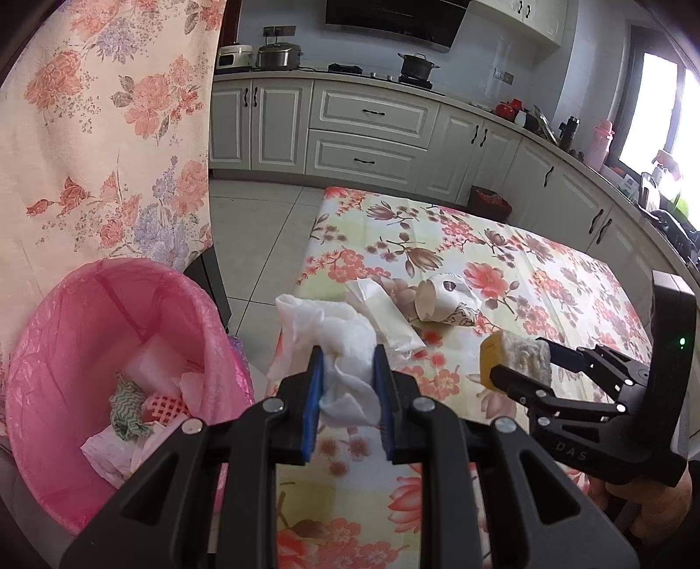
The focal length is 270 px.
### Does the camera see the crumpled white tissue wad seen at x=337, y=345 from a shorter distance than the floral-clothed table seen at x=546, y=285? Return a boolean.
True

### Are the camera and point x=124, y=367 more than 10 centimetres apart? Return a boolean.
True

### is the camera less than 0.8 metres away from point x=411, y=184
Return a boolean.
False

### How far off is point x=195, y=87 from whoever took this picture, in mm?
353 millimetres.

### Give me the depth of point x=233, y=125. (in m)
1.400 metres.

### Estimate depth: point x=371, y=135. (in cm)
144.3 centimetres.

